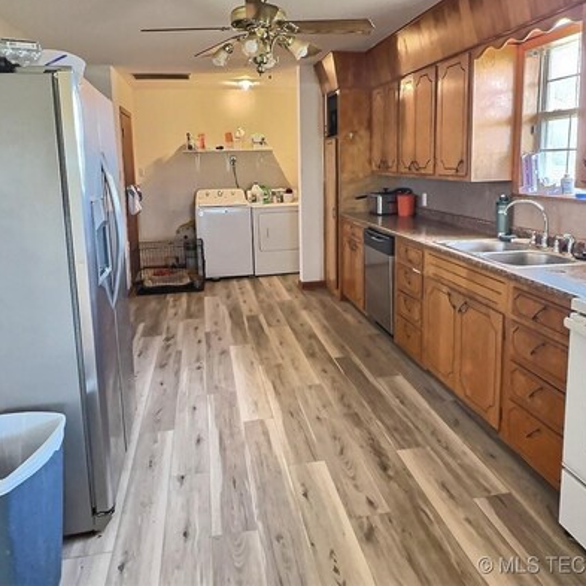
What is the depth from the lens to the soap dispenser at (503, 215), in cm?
297.9
